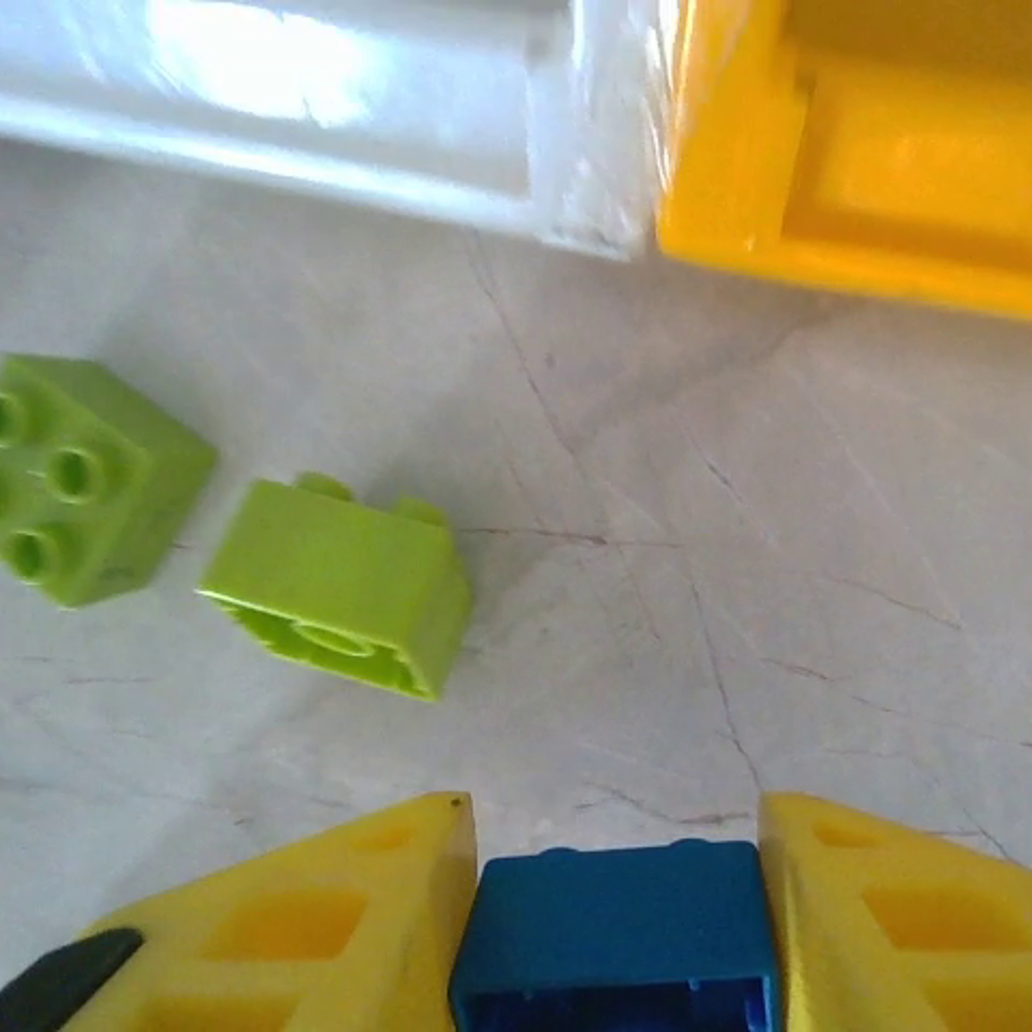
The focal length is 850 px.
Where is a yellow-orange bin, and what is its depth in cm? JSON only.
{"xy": [998, 151], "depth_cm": 9.0}
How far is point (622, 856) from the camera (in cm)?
8.7
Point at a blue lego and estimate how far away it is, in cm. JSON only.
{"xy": [611, 929], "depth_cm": 7.8}
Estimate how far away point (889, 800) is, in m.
0.145
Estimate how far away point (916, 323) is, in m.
0.135
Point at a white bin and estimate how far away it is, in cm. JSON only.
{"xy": [289, 97], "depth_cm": 10.5}
